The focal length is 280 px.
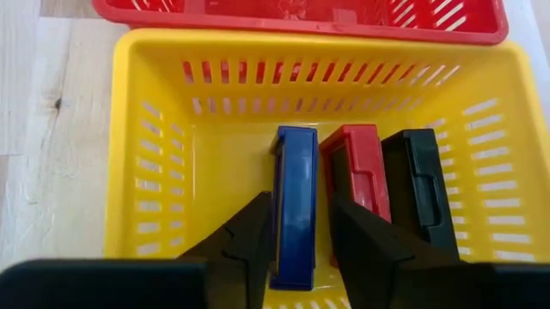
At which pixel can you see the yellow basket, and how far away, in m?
[155, 129], 0.105 m

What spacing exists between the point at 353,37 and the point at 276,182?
6.7 cm

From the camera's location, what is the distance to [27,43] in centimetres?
14.2

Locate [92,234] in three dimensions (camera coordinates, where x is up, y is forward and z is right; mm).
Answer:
(-36, 128, -85)

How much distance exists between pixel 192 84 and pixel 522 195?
138 mm

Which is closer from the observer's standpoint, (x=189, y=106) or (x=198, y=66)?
(x=198, y=66)

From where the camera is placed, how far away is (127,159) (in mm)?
85

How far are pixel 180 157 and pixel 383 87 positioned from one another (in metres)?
0.099

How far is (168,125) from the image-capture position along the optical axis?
117mm

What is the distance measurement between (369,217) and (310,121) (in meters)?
0.078

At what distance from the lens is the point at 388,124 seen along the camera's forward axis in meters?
0.157

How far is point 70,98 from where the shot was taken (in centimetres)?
13.9

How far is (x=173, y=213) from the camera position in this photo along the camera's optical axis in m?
0.115

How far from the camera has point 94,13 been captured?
15.1 cm

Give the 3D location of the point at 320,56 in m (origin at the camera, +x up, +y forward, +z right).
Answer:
(0.038, 0.106, 0.017)

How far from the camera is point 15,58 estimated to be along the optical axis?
0.459 feet
